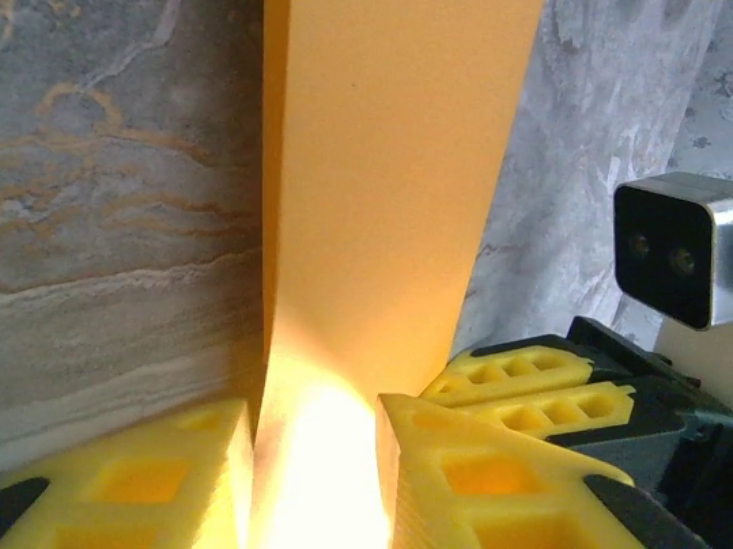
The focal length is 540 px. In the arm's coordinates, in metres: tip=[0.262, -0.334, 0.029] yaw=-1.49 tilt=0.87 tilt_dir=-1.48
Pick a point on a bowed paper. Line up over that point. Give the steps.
Bowed paper: at (395, 99)
Where the gripper would land: (259, 390)
Error right in the image ~ 0.034 m
Error up in the image ~ 0.049 m
Image right, in the arm's axes = (cos(yaw), sin(yaw)) = (cos(-1.49), sin(-1.49)) = (0.081, -0.997)
Image up, in the arm's axes = (-sin(yaw), cos(yaw)) = (0.997, 0.081)
Move = error right * image right + error up * image up = 0.034 * (0.081, -0.997) + 0.049 * (0.997, 0.081) = (0.052, -0.030) m
Goal = tip + move = (0.262, -0.334) + (0.052, -0.030) = (0.314, -0.364) m
Distance to move = sqrt(0.052**2 + (-0.030)**2) = 0.060 m
Lined up before moving (within 0.02 m)? 0.060 >= 0.02, so no
